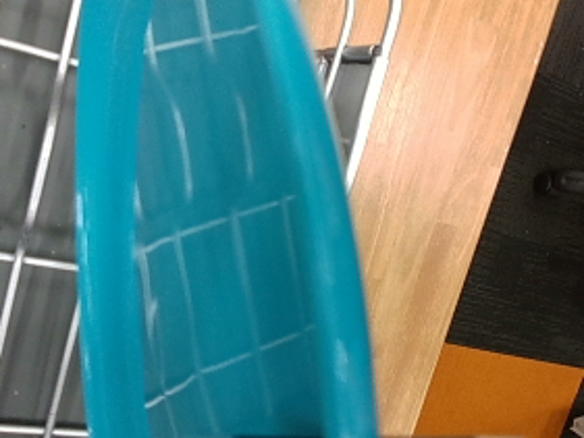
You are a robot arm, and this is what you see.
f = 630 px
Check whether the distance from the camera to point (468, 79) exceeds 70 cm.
no
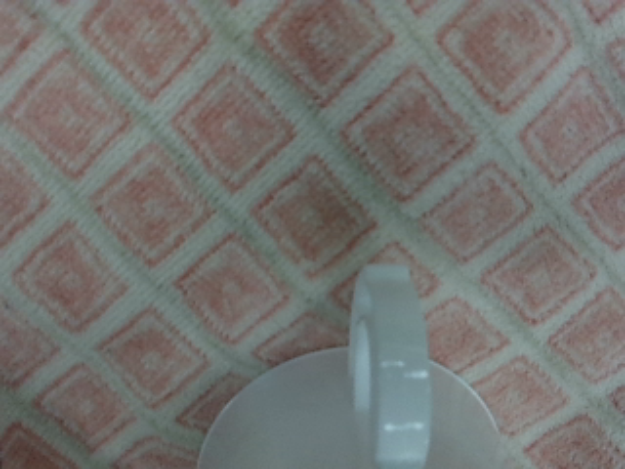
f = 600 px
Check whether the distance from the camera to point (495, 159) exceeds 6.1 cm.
yes
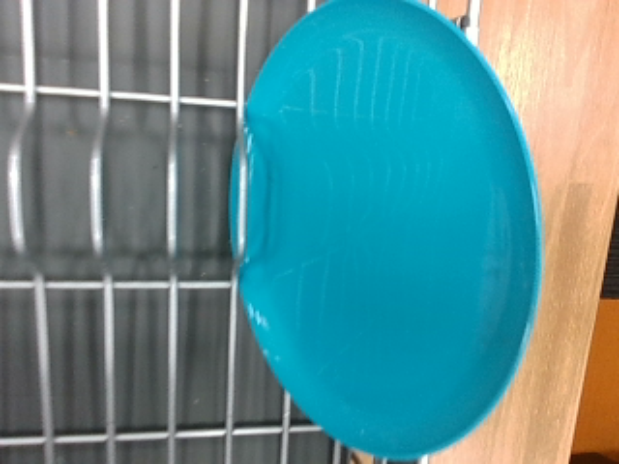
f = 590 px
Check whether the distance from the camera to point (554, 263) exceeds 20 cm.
yes
